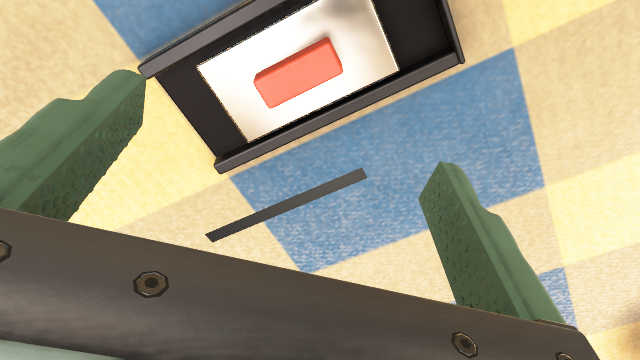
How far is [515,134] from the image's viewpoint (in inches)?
11.47

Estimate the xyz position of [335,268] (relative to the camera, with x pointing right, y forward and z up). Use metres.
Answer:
(0.014, 0.366, -0.081)

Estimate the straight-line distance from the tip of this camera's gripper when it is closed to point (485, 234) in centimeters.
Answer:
7.3

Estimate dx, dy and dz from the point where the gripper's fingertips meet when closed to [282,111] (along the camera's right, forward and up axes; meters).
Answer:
(-0.015, 0.105, 0.030)

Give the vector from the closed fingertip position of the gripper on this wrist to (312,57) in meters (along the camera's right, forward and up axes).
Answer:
(0.005, 0.071, 0.054)

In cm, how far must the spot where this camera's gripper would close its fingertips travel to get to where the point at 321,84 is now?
10.6

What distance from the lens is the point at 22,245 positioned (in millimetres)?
55

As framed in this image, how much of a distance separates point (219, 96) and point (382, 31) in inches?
4.18

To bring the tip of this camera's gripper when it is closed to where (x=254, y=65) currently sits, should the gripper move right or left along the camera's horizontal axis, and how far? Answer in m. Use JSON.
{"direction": "left", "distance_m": 0.030}

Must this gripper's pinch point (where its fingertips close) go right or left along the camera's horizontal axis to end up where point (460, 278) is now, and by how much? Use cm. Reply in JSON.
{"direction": "right", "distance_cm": 5.3}

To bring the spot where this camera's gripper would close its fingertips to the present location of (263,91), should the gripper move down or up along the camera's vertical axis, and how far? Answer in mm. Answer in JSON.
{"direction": "up", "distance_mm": 38}

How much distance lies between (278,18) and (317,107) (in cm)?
5.8

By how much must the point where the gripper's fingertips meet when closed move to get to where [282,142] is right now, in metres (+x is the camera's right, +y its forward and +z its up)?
(-0.017, 0.124, 0.012)

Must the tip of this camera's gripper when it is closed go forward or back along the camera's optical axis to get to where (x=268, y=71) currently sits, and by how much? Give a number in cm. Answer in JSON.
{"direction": "forward", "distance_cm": 7.9}

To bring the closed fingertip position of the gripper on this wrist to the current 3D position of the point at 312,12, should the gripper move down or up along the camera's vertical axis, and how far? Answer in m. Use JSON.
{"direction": "up", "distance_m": 0.080}

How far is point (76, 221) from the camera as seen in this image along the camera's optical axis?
1.083 ft

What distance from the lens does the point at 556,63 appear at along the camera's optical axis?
26.2 cm

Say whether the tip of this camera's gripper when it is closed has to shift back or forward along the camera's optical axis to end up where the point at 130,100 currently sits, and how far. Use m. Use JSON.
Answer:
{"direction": "back", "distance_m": 0.027}

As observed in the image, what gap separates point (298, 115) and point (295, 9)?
0.064 metres

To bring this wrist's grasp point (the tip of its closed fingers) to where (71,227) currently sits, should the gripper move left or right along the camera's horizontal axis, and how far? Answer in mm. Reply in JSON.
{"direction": "left", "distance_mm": 28}
